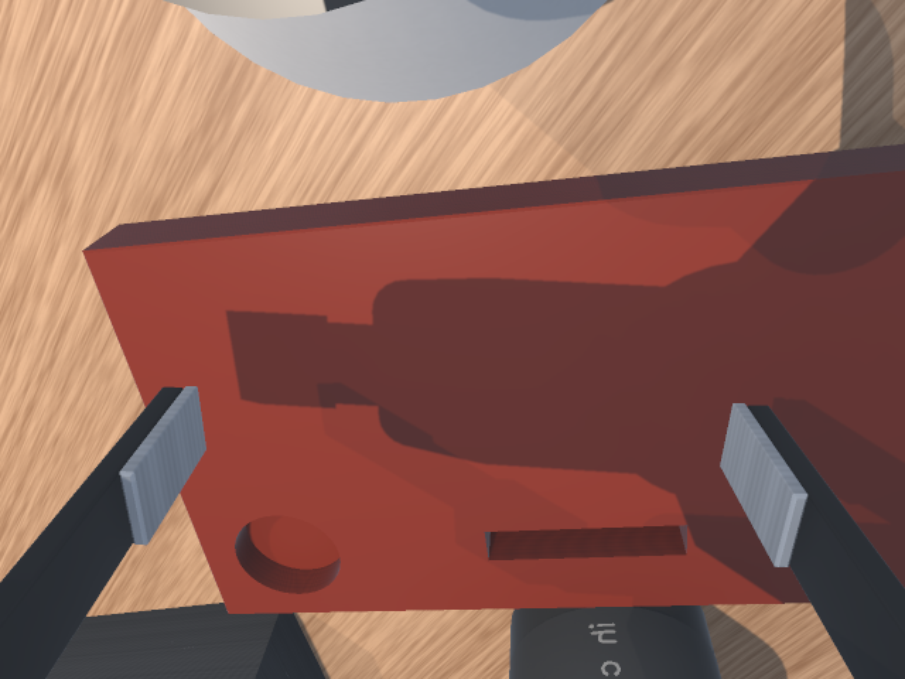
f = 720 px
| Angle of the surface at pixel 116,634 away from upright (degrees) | 0 |
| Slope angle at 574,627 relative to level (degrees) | 90 |
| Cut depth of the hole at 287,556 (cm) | 0.8 |
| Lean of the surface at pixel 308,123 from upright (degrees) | 90 |
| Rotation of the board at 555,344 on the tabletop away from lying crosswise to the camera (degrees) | 8 |
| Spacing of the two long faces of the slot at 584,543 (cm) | 0.9 |
